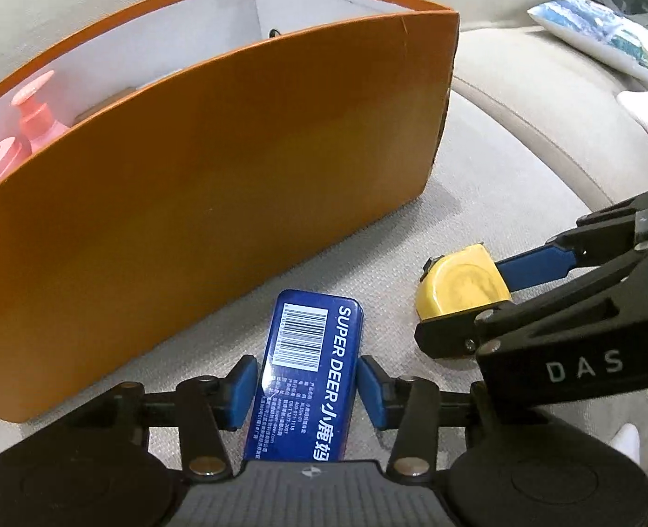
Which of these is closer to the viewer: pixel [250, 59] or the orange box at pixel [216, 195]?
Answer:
Pixel [250, 59].
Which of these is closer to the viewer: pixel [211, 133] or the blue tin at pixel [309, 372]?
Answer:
Pixel [211, 133].
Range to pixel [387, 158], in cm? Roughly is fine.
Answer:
About 17 centimetres.
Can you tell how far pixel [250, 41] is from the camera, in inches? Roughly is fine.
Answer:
About 10 inches.
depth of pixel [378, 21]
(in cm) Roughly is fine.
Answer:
About 10 centimetres.
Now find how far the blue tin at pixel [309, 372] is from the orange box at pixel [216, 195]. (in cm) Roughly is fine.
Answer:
About 8 centimetres.
